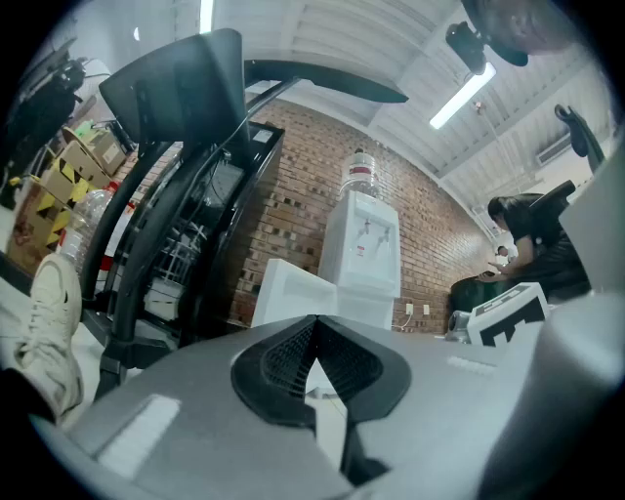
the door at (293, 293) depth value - 34 cm
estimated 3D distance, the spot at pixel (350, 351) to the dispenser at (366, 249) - 56 cm
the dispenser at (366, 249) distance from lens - 59 cm
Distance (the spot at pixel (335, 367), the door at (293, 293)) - 26 cm
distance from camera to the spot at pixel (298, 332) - 8 cm
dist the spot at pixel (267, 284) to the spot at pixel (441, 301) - 174 cm
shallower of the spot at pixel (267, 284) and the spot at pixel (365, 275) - the spot at pixel (267, 284)
